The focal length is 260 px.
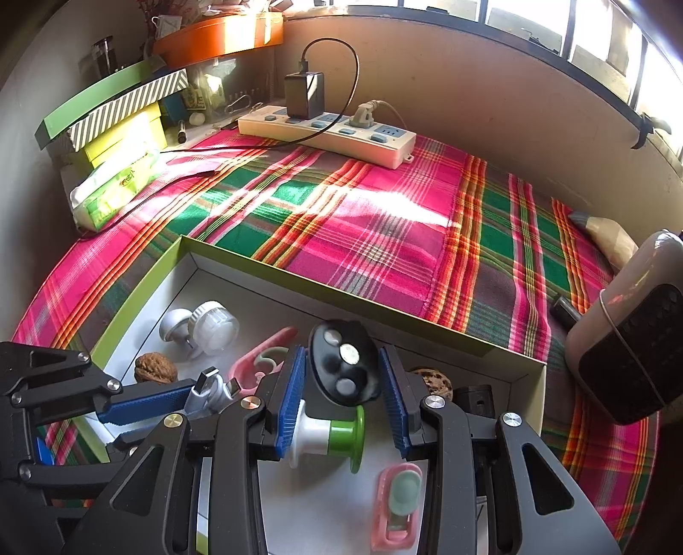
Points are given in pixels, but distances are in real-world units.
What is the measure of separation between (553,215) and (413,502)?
13.93 inches

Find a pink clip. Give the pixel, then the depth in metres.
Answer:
(261,359), 0.128 metres

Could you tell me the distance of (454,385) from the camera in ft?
0.433

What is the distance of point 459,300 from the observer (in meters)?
0.171

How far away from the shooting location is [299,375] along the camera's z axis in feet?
0.338

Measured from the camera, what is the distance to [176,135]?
1.172 feet

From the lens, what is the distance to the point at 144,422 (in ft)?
0.287

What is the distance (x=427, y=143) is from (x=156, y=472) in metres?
0.413

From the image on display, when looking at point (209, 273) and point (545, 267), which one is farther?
point (545, 267)

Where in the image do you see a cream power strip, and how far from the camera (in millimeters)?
(329, 132), 273 millimeters

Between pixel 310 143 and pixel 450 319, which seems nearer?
pixel 450 319

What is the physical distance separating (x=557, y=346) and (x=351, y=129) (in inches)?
12.10

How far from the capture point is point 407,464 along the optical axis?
0.310ft

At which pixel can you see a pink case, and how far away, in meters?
(397,504), 0.082 meters

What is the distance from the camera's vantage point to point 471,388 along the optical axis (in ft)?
0.373

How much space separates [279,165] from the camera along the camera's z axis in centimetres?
26.9

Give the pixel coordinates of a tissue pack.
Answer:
(115, 188)

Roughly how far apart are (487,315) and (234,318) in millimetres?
165

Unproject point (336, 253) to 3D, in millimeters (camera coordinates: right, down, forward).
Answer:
(-2, -24, 190)

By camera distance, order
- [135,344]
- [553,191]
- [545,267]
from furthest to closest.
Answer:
1. [553,191]
2. [545,267]
3. [135,344]

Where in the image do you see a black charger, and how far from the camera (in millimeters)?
[304, 96], 268 millimeters

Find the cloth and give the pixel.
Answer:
(384, 222)

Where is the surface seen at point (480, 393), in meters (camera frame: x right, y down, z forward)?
(0.072, 0.055, 0.113)
